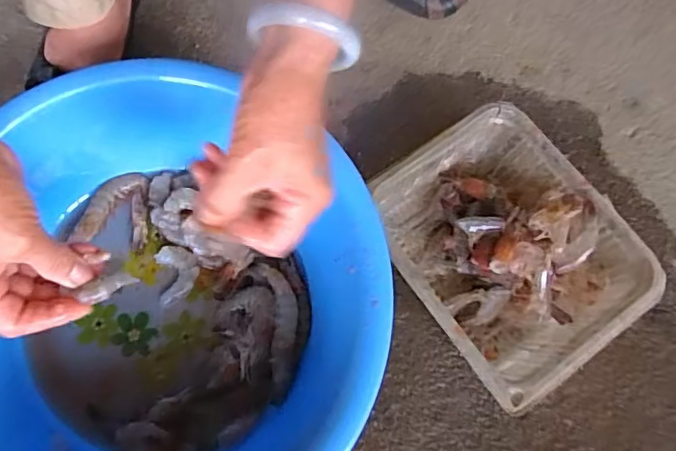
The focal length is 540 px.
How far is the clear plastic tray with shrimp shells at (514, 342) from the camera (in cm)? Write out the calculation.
Edge pixels: (427, 142), (595, 356)
True size: about 22.6 cm
Apparent size = sqrt((595 - 427)^2 + (356 - 142)^2) = 272 px
Distance from the camera = focal length * true size / apparent size = 540 * 22.6 / 272 = 44.9 cm
